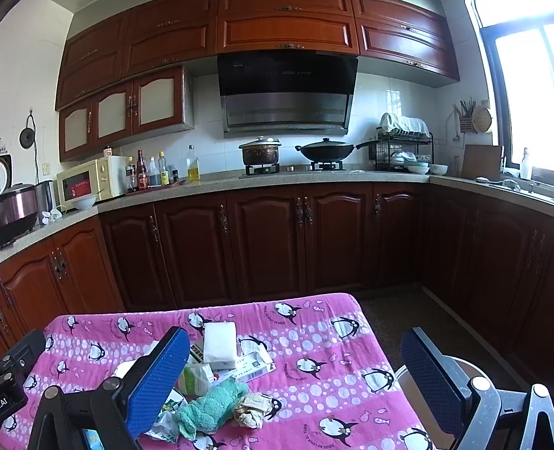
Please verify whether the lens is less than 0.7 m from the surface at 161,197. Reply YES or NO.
NO
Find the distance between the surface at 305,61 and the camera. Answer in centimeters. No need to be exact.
The surface at 305,61 sits 138 cm from the camera.
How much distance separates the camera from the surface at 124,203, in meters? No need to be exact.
Seen from the camera, the surface at 124,203 lies at a depth of 1.23 m.
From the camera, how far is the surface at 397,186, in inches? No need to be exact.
The depth of the surface at 397,186 is 53 in.
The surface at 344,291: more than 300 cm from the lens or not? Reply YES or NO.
NO
